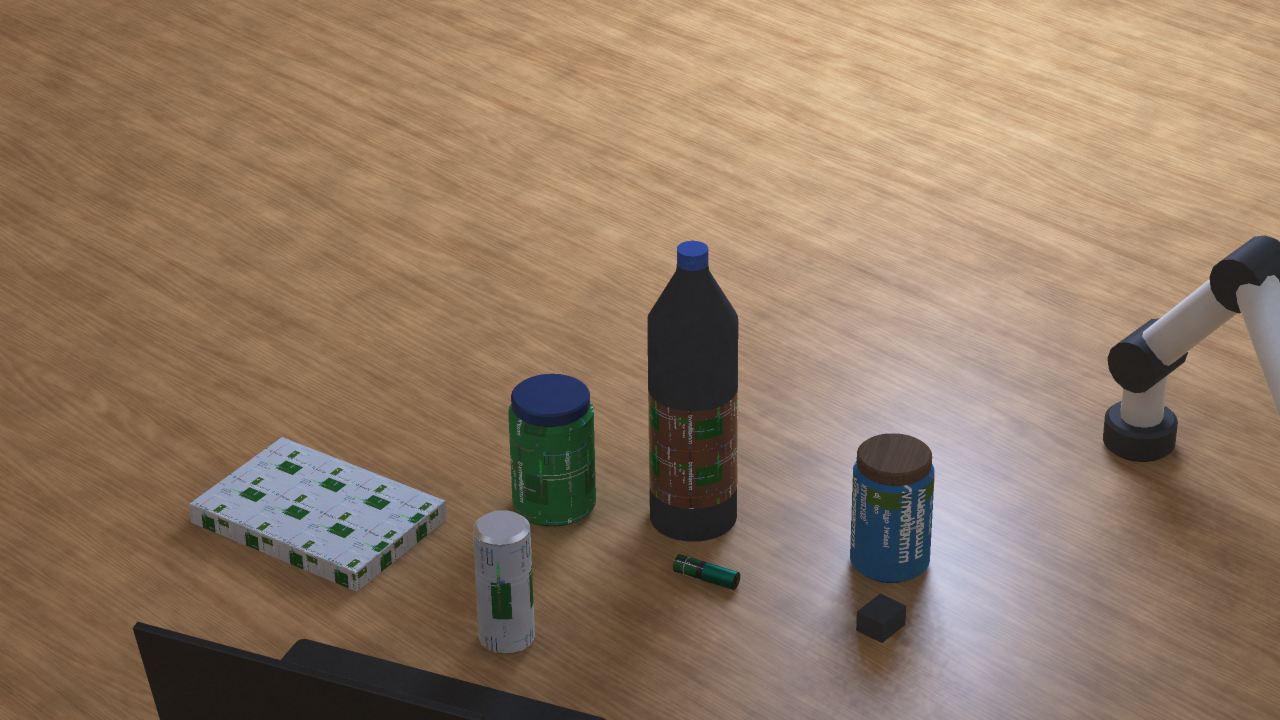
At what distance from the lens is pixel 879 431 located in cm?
286.0

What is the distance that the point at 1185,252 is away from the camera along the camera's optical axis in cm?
317.3

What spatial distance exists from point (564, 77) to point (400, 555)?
1081mm

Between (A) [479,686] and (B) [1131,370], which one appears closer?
(A) [479,686]

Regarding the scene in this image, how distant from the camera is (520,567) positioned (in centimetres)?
249.5

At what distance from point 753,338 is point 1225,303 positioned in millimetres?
587

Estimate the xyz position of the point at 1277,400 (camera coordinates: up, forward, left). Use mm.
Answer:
(-38, 2531, -596)

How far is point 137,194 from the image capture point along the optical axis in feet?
10.916

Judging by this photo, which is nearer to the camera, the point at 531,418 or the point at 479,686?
the point at 479,686

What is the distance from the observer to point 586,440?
8.795 feet

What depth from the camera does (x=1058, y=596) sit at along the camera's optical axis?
261.2cm

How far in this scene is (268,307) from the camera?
10.147 ft

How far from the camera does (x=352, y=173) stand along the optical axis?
11.045 ft

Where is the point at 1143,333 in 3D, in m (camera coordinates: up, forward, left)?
(0.027, 2.757, -0.513)

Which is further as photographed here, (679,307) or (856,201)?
(856,201)

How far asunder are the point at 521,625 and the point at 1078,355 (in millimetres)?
789

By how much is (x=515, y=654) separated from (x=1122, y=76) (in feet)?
4.686
